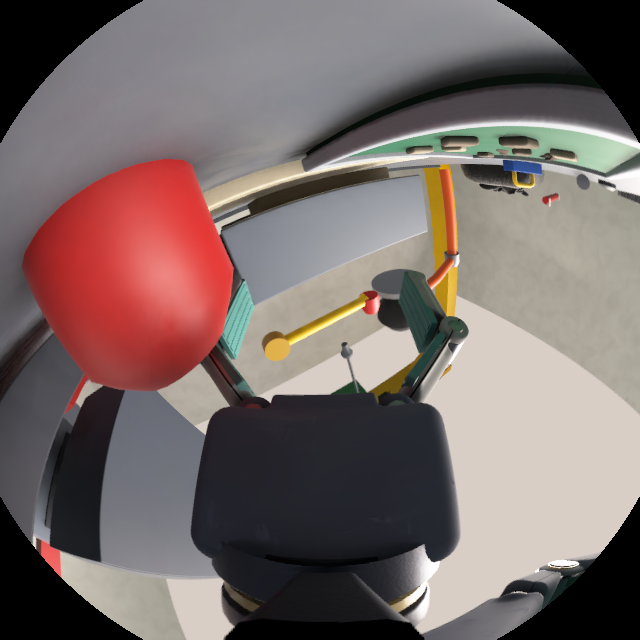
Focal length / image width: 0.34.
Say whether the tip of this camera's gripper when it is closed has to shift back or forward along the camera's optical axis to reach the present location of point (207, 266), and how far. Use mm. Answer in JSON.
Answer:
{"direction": "back", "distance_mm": 76}

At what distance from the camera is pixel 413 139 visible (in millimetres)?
79

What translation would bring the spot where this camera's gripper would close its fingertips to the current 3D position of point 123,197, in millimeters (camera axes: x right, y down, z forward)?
(-50, -10, -104)

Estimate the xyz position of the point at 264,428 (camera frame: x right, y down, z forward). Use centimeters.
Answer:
(-1.5, 2.8, 5.2)

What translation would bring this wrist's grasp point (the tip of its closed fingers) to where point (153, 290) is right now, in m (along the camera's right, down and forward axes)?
(-0.044, 0.012, -0.092)

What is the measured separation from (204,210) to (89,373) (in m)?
0.066

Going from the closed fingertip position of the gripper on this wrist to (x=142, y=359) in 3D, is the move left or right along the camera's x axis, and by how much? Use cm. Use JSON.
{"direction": "left", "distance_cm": 5.0}

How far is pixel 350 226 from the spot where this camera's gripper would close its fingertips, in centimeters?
9.2

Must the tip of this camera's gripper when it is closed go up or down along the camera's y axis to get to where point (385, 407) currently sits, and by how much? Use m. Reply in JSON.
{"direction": "down", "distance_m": 0.044}

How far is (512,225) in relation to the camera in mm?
2880

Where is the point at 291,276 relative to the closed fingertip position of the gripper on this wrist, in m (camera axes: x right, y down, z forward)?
(-0.028, -0.019, 0.055)

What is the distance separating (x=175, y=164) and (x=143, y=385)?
0.070 m

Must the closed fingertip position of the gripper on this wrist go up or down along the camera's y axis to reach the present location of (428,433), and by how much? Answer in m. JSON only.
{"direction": "down", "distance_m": 0.049}

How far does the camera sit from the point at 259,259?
0.171 metres

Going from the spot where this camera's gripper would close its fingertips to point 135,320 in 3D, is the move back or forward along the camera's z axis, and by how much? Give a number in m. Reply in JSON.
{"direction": "back", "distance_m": 0.094}

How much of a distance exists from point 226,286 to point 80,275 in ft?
0.157

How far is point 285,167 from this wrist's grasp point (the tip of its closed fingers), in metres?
0.099

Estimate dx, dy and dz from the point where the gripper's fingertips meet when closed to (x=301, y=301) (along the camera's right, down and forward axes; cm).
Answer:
(-33.7, -31.5, 382.2)

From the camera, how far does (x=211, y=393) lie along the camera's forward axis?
12.959 feet

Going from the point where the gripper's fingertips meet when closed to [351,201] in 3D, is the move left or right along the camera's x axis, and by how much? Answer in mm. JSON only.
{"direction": "right", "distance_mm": 26}
